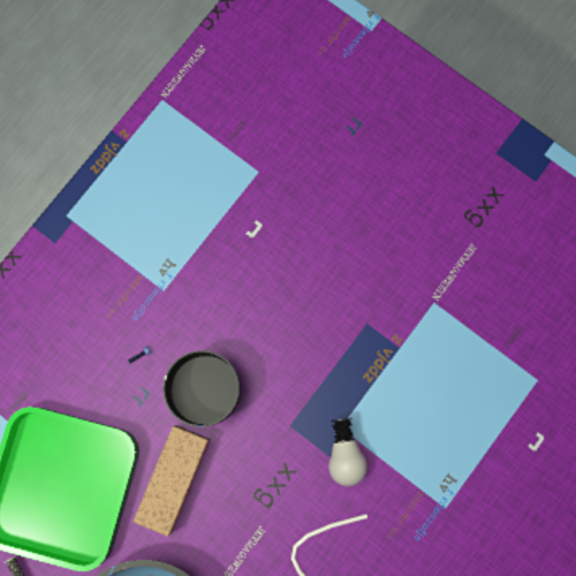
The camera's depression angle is 81 deg.
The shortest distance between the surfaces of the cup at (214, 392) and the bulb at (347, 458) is 0.071m.
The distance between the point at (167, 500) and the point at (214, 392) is 0.087m.
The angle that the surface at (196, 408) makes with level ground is 0 deg.
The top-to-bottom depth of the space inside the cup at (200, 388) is 0.036m.
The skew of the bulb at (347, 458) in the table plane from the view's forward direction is 8 deg.
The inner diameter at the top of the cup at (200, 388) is 0.053m.
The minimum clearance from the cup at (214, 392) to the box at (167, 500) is 0.006m.
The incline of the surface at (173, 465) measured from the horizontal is 0 deg.
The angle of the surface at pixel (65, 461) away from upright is 90 deg.
